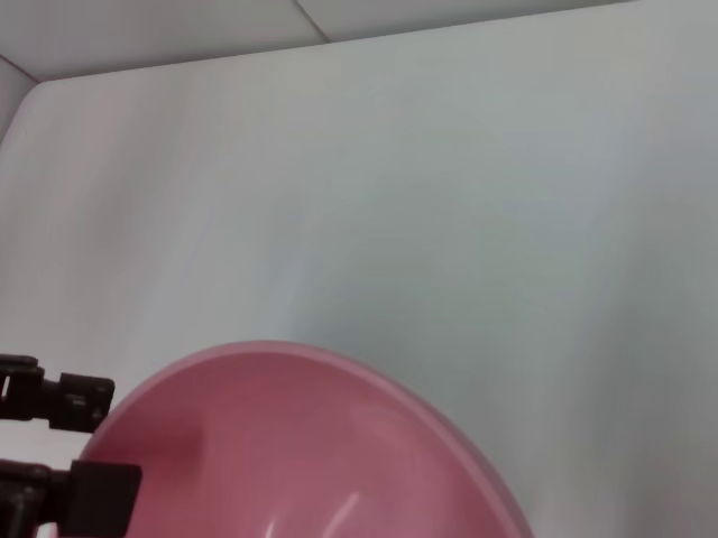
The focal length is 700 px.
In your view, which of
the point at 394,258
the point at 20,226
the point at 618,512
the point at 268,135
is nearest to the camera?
the point at 618,512

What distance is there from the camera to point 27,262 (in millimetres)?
555

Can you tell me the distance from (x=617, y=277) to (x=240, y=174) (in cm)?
24.9

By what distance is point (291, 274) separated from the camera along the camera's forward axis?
1.368ft

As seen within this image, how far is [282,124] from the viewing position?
46.6 cm

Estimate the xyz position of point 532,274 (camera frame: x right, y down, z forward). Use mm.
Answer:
(97, 6, 353)

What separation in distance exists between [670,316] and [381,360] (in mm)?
141

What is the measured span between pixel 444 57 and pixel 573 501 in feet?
0.847

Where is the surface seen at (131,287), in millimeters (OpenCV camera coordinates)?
(-144, 17, 481)

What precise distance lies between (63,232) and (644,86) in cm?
42.1

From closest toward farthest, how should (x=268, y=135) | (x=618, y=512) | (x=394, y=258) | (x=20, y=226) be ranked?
1. (x=618, y=512)
2. (x=394, y=258)
3. (x=268, y=135)
4. (x=20, y=226)

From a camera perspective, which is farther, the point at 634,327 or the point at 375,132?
the point at 375,132

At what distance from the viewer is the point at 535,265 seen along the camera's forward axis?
0.354 meters

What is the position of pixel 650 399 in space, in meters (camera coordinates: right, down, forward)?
(0.139, 0.062, 0.317)

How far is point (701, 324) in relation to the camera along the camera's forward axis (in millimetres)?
317

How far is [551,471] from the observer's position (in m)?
0.324

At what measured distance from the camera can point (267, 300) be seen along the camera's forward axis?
41.8 cm

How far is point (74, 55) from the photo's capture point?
0.635 meters

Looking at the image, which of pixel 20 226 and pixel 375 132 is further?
pixel 20 226

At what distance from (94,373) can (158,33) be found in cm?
27.1

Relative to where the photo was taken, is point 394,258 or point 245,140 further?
point 245,140

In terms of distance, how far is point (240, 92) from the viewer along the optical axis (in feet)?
1.642
